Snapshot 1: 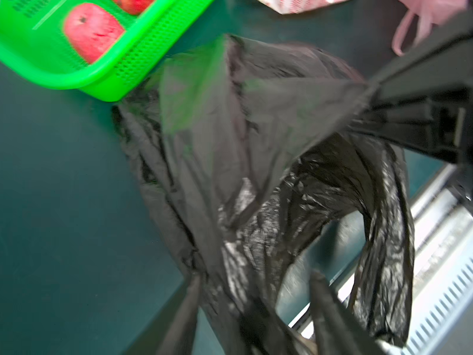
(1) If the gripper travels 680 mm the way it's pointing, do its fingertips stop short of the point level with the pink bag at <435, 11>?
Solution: No
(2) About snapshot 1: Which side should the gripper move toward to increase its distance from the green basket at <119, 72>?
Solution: Right
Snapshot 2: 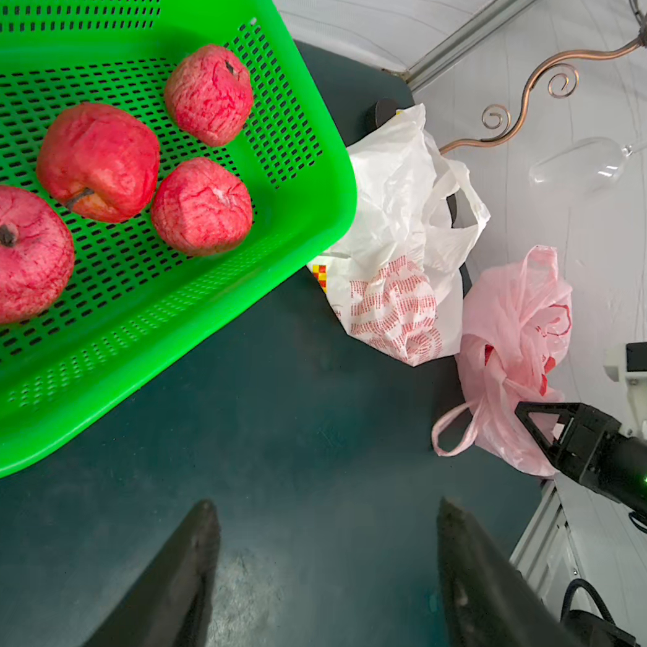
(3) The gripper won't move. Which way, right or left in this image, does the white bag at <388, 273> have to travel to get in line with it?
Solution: Left
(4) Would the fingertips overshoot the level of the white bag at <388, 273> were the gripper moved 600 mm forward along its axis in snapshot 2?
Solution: Yes
